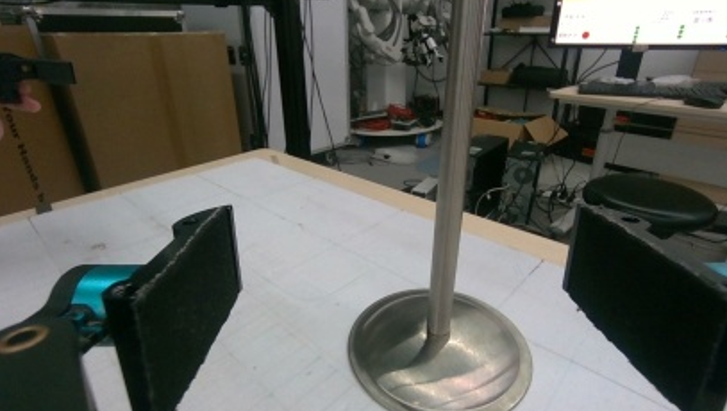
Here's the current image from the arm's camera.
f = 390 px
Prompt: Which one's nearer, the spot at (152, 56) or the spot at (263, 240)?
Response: the spot at (263, 240)

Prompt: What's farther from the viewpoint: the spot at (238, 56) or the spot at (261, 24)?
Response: the spot at (238, 56)

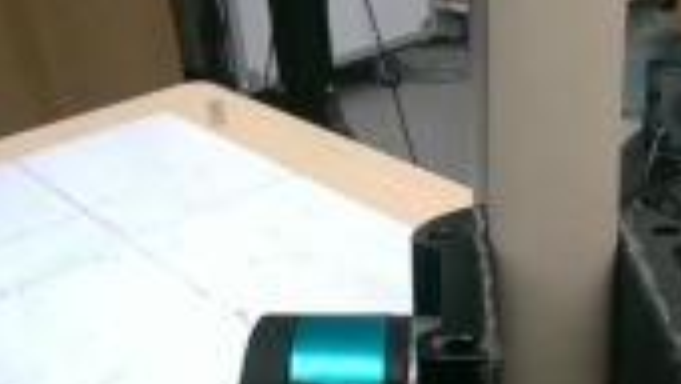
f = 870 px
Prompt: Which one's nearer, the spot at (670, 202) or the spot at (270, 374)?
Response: the spot at (270, 374)

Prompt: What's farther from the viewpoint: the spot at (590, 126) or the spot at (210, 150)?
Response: the spot at (210, 150)

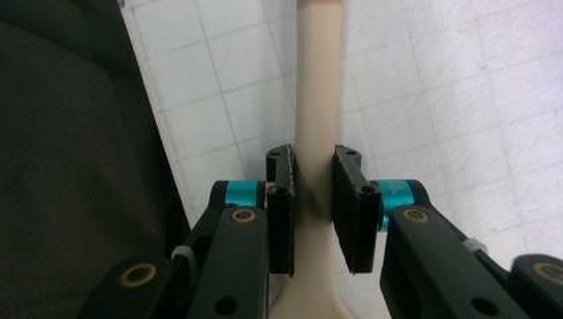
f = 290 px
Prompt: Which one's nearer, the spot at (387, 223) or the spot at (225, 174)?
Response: the spot at (387, 223)

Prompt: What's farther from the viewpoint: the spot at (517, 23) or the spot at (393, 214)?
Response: the spot at (517, 23)

